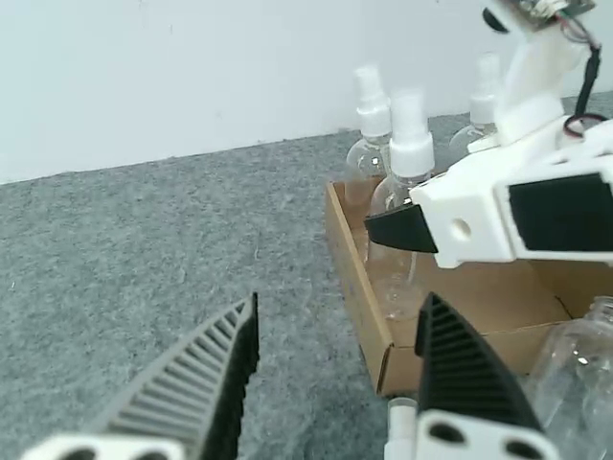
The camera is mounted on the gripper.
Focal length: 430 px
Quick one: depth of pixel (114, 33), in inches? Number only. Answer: 18.8
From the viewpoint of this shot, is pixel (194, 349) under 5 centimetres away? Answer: No
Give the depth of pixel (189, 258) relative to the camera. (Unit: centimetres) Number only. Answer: 40.8
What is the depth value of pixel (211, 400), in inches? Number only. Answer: 3.4
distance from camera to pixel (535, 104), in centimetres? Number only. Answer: 20.1
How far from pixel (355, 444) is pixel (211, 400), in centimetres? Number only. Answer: 21.4
